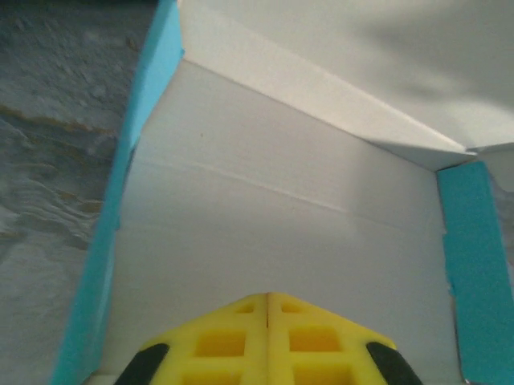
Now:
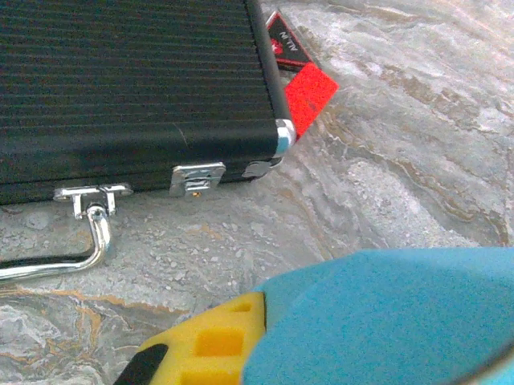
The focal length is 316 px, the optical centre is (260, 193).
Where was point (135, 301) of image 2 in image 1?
[38, 115]
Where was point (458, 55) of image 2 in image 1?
out of view
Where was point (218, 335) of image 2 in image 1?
moved
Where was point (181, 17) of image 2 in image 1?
out of view
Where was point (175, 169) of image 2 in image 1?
out of view
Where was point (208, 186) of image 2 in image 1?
out of view
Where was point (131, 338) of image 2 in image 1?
[35, 155]
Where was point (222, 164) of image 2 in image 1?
out of view
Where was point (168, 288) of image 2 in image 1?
[83, 104]
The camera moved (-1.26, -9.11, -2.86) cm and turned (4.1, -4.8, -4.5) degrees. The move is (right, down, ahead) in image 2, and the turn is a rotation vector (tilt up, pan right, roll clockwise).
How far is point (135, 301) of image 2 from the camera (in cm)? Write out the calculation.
Match in image 1: (38, 115)
Lens distortion: small
With the camera's turn undone = (38, 115) rotated by (-4.1, 4.8, 4.5) degrees = (84, 127)
Shift in y = 127 − 301 = -174 px
Pixels from centre = 127 − 193 = -66 px
Depth = (focal length × move down − pixels from centre × move ahead) ÷ shift = (316 × (-9.11) − (-66) × (-2.86)) ÷ (-174) = (-2878.76 − 188.76) ÷ (-174) = -3067.52 ÷ (-174) = 17.6 cm
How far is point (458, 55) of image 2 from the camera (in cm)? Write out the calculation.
Match in image 1: out of view, so can't triangulate
Depth ≈ 34.7 cm
